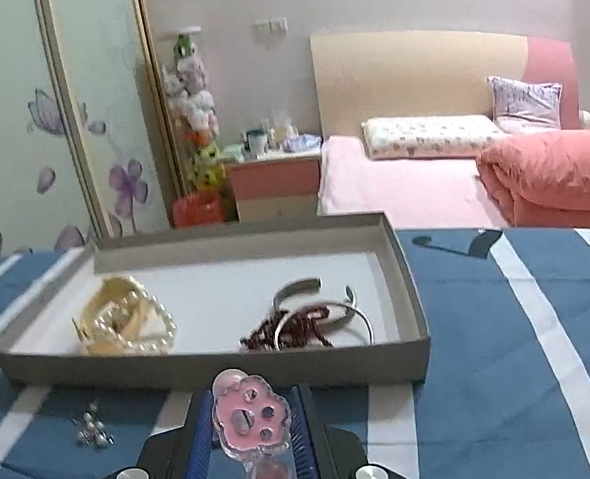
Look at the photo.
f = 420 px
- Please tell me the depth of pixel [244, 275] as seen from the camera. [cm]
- about 39.2 cm
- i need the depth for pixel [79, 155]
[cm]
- about 150.0 cm
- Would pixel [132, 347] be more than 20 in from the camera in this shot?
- no
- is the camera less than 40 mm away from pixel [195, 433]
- no
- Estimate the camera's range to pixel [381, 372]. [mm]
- about 239 mm
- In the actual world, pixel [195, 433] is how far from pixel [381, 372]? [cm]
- about 17.1 cm
